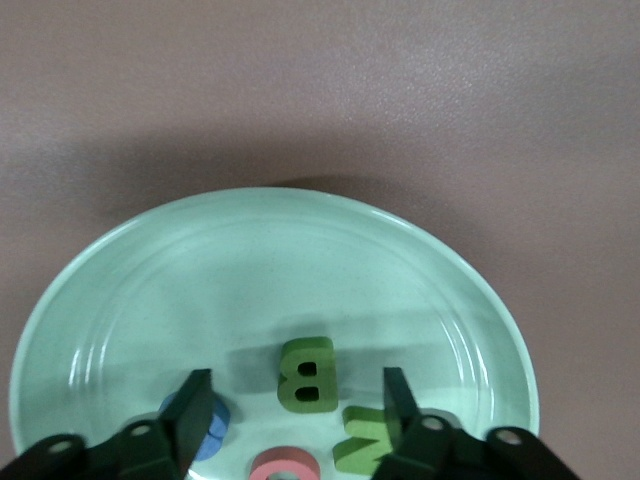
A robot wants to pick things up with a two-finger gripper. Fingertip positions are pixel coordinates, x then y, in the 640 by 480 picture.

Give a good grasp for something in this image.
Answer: [[252, 376], [364, 372]]

